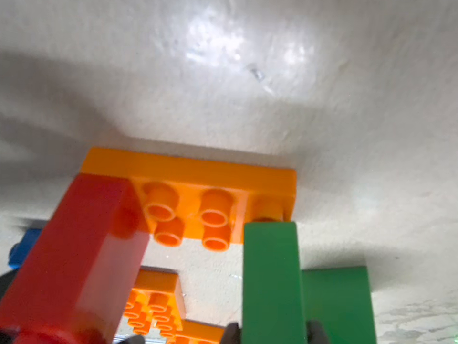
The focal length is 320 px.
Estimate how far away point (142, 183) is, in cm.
9.7
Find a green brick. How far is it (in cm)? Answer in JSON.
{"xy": [273, 300], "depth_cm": 8.0}
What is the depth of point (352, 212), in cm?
11.7
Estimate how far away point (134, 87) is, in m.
0.081
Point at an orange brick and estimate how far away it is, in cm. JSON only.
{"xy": [195, 175], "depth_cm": 9.7}
